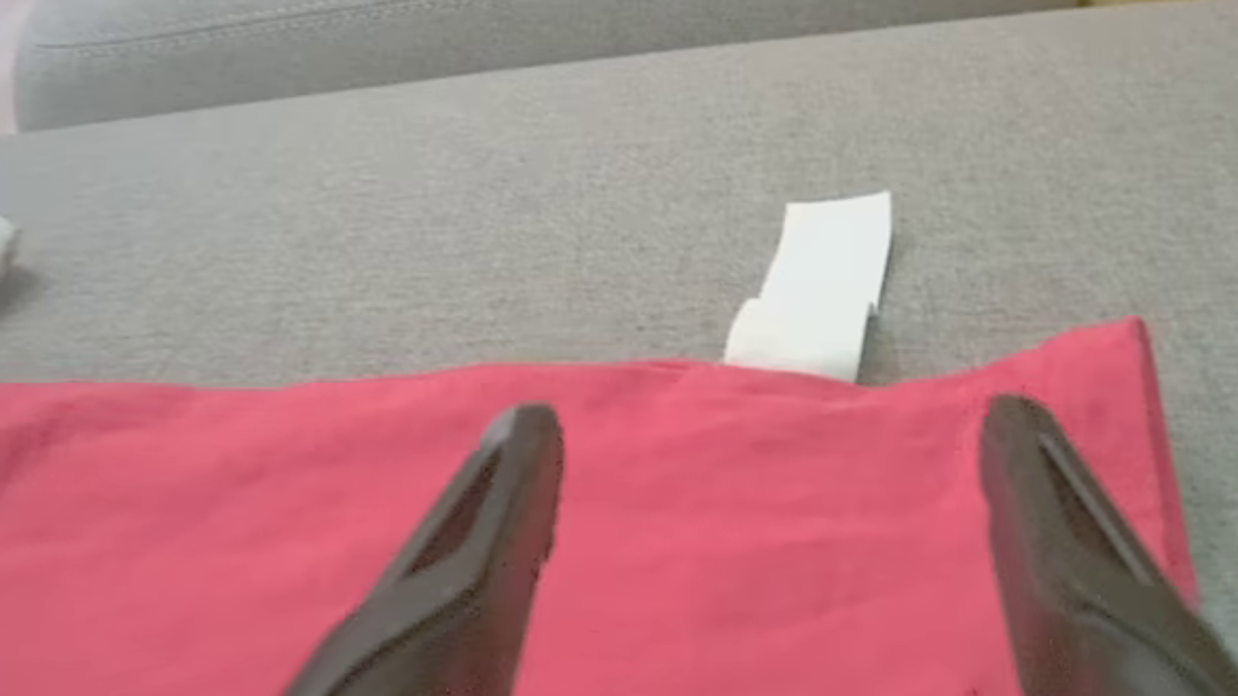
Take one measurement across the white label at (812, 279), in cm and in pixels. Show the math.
Physical size ≈ 2.6 cm
Edges: (768, 267), (878, 298)
Size in the image = √((878 − 768)² + (298 − 267)²) = 114 px
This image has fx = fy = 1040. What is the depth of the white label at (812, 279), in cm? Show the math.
Distance from the camera = focal length × physical size ÷ size in the image = 1040 × 2.6 ÷ 114 = 23.7 cm
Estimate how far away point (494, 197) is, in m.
0.271
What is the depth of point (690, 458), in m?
0.189
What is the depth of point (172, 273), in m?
0.264
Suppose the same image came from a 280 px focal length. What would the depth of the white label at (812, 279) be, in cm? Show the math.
Distance from the camera = focal length × physical size ÷ size in the image = 280 × 2.6 ÷ 114 = 6.4 cm
